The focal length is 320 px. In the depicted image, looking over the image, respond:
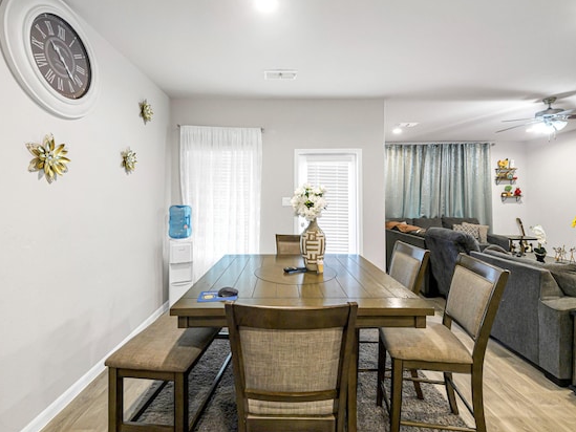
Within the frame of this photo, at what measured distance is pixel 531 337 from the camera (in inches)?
99.4

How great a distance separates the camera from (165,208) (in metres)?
3.73

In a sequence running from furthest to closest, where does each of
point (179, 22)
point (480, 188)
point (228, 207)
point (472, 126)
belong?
1. point (480, 188)
2. point (472, 126)
3. point (228, 207)
4. point (179, 22)

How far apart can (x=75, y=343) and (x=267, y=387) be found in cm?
168

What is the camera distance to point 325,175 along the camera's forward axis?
4064 millimetres

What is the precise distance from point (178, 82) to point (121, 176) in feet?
4.31

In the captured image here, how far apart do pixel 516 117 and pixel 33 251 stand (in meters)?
6.17

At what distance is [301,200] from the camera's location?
2.02m

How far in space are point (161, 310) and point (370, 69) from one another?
11.3 ft

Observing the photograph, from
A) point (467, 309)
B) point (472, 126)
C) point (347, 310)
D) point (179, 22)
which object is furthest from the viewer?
point (472, 126)

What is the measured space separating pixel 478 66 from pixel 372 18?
4.81 ft

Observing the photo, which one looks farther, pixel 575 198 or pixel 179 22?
pixel 575 198

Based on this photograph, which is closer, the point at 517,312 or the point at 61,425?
the point at 61,425

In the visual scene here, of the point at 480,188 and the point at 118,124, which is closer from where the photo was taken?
the point at 118,124

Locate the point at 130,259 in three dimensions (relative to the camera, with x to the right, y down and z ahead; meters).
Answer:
(-1.47, 0.40, 2.87)

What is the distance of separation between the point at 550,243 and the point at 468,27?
596 centimetres

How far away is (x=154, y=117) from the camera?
3.41 m

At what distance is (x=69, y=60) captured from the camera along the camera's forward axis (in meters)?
1.97

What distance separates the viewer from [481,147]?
6.77m

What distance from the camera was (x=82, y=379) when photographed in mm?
2157

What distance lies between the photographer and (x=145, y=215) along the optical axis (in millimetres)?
3204

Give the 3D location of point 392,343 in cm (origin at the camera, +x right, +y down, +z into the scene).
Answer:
(54, 66, 167)

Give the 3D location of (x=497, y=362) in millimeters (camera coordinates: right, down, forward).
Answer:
(1688, 1184, 2656)
